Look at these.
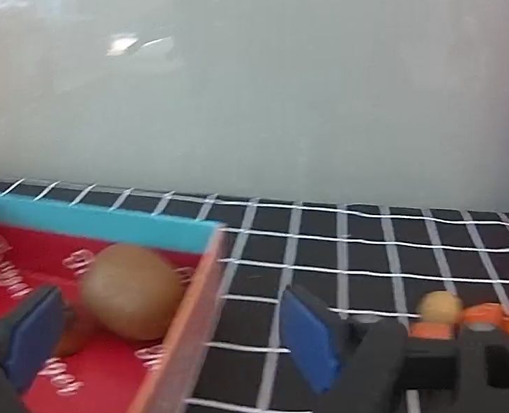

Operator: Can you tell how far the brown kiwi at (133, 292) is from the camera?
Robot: 268 millimetres
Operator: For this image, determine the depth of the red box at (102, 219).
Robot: 313 millimetres
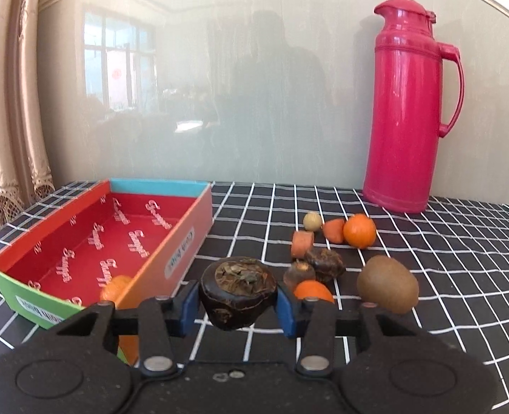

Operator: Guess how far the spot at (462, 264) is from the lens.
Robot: 271 millimetres
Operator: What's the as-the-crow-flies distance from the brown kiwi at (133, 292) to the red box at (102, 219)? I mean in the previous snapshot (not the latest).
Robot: 66 millimetres
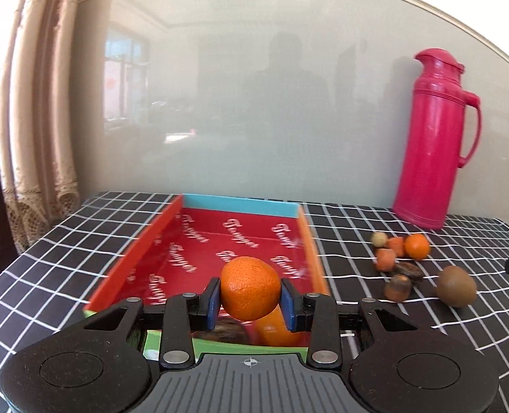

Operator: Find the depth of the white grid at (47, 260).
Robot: 259 millimetres
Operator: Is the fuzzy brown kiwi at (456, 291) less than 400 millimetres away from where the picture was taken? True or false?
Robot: true
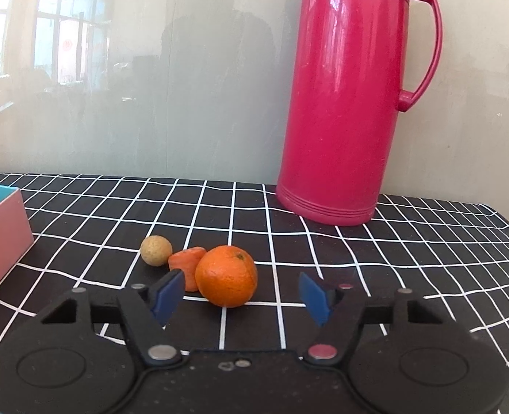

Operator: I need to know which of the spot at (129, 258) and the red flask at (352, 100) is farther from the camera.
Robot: the red flask at (352, 100)
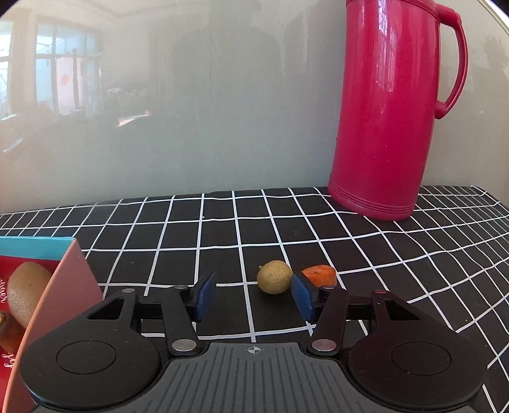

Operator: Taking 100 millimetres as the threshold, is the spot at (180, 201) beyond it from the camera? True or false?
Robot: true
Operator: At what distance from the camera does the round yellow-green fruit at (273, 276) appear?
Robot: 163 millimetres
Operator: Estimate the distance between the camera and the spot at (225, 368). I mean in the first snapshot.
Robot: 274 millimetres
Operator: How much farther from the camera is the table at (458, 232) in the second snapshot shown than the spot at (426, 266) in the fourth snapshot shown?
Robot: 108 millimetres
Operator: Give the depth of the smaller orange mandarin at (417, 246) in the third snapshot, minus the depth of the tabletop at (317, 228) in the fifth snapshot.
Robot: 70 millimetres
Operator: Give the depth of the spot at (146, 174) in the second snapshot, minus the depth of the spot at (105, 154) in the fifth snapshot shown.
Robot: 288 millimetres
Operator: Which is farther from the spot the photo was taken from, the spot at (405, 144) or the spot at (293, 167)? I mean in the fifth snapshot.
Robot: the spot at (293, 167)
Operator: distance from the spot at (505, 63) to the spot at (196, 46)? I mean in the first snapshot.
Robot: 299 millimetres
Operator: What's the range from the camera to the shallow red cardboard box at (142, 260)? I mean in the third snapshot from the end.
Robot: 233 millimetres
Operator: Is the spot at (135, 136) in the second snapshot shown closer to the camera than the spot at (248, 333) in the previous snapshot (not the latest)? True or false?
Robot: false
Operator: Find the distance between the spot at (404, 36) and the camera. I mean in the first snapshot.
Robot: 445 millimetres
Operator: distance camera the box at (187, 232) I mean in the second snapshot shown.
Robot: 264 millimetres
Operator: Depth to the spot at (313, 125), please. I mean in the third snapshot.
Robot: 514 millimetres
